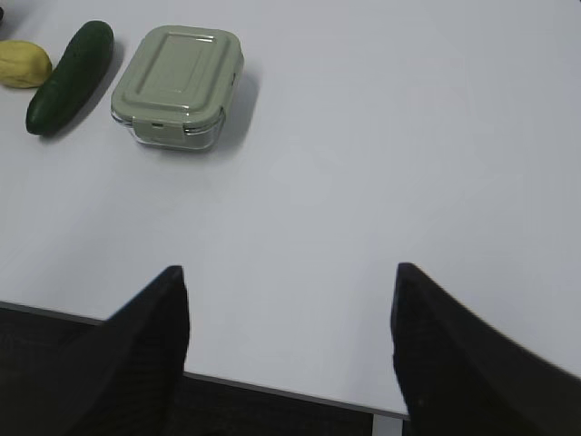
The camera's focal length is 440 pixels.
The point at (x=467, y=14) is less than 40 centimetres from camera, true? no
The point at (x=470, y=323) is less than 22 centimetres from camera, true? yes
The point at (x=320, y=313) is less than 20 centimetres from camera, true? no
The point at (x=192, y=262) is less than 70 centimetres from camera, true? yes
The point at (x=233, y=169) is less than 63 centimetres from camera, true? yes
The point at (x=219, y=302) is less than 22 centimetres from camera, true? no
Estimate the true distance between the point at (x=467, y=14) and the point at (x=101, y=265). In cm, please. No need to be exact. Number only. 52
